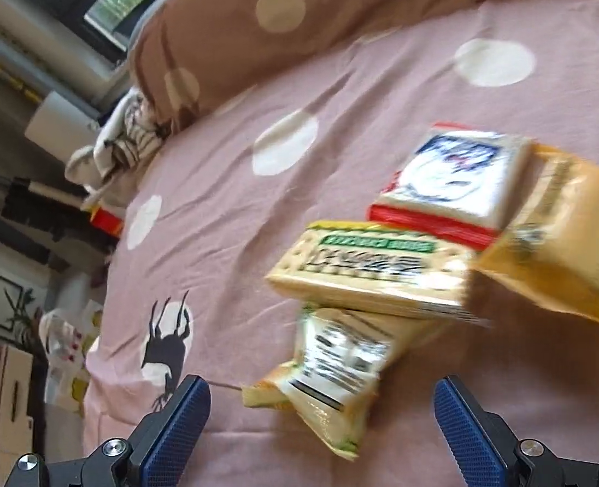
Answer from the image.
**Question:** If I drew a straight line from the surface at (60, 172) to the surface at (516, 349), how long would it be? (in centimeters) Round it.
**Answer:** Roughly 137 centimeters in a straight line.

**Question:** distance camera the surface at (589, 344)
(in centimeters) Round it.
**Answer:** Approximately 10 centimeters.

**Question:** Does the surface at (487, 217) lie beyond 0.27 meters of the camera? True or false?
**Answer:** false

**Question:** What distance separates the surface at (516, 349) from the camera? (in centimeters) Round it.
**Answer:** Close to 12 centimeters.

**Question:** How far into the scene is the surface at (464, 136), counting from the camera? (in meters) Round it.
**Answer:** Approximately 0.18 meters.

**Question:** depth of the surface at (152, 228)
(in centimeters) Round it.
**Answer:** About 36 centimeters from the camera.

